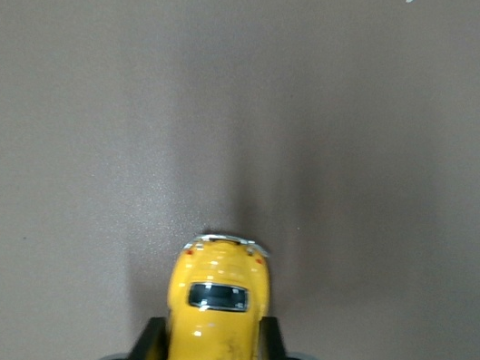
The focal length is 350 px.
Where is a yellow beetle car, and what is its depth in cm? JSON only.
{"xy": [220, 280], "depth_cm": 14.8}
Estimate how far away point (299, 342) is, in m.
0.173
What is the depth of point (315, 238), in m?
0.170
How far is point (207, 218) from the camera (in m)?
0.170
